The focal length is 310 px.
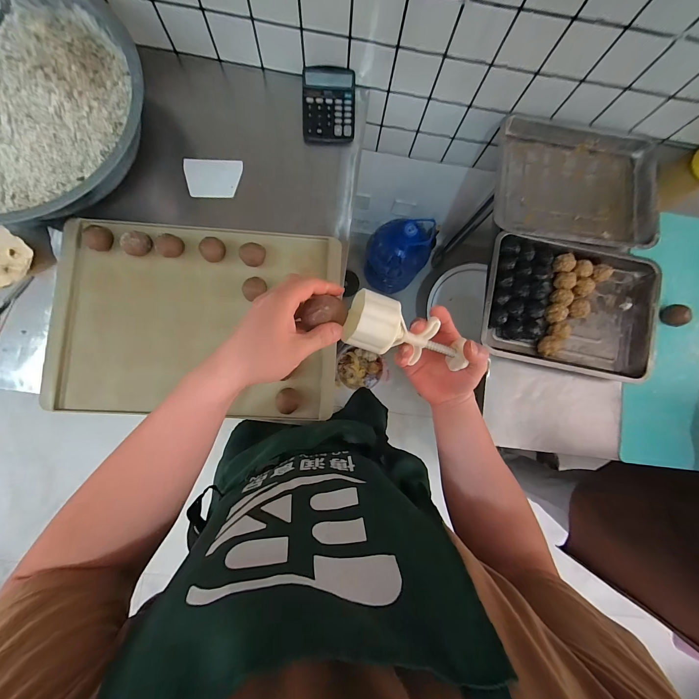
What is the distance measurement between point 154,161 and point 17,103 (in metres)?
0.22

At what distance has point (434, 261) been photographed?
1428 mm

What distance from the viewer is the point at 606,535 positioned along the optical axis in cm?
78.2

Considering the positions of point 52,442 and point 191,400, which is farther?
point 52,442

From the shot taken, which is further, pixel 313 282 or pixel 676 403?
pixel 676 403

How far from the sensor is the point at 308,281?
1.056 feet

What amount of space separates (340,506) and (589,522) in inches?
35.37

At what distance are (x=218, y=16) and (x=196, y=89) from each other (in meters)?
0.15

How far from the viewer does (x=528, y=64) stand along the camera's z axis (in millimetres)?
599

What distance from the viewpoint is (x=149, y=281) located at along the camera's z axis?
0.62 m

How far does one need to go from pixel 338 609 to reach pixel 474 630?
0.09 meters

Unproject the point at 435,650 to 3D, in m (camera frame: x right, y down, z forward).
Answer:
(0.052, 0.181, 0.186)

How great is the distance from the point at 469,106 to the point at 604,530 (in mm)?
1104

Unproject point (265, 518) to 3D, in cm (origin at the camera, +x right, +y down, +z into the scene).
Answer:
(-7.6, 15.4, 28.1)

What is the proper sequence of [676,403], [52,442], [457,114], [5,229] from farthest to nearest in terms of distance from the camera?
[52,442], [457,114], [676,403], [5,229]

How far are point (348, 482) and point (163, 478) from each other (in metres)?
0.18

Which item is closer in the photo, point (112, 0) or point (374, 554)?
point (374, 554)

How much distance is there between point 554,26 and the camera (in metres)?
0.54

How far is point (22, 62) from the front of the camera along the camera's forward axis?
566mm

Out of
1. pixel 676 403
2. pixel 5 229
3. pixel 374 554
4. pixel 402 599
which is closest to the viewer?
pixel 402 599

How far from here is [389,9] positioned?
57.3 centimetres

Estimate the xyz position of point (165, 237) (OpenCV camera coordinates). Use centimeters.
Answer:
(-36.3, -22.0, 61.1)

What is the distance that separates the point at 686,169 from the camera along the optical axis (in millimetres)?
752
